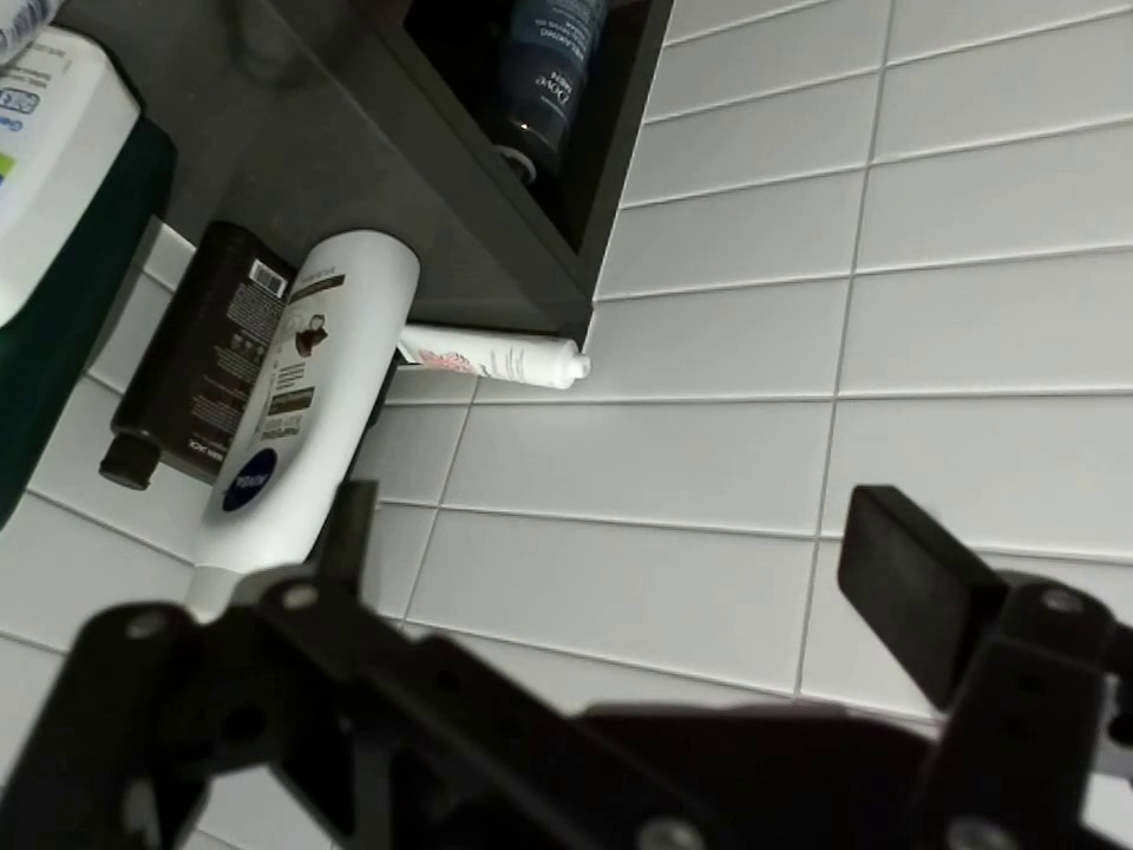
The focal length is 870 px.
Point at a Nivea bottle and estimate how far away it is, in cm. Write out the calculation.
Position in the image: (312, 390)
Opposite edges: (239, 582), (378, 232)
Span in the image = √((378 − 239)² + (582 − 232)²) = 377 px
Physical span ≈ 19.6 cm
Depth = focal length × physical span ÷ span in the image = 870 × 19.6 ÷ 377 = 45.2 cm
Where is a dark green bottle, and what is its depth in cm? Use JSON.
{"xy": [18, 403], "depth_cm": 38.1}
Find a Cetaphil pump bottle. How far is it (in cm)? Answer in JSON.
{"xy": [46, 177], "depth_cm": 36.6}
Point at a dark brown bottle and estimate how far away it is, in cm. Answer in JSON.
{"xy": [205, 344], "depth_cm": 48.7}
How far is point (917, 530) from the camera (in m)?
0.138
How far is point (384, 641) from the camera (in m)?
0.101
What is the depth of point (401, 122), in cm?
40.1
